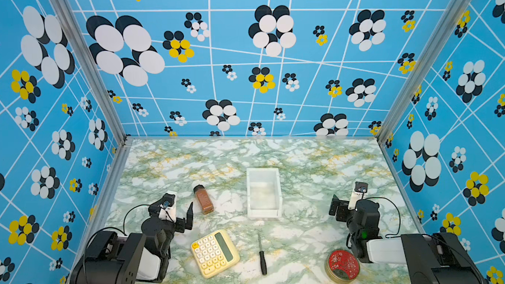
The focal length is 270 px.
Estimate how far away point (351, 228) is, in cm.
79.0
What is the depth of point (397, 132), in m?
1.158
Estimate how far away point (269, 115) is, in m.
1.183
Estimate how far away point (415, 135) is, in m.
1.034
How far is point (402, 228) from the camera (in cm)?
94.9
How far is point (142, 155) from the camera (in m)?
1.165
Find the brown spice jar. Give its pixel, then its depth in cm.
(205, 201), 97.4 cm
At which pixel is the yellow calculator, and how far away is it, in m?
(216, 253), 0.869 m
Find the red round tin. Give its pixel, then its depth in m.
(341, 266), 0.830 m
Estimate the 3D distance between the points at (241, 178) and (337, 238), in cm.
41.2
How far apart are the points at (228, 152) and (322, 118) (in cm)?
43.8
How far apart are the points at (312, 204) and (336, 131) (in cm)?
42.1
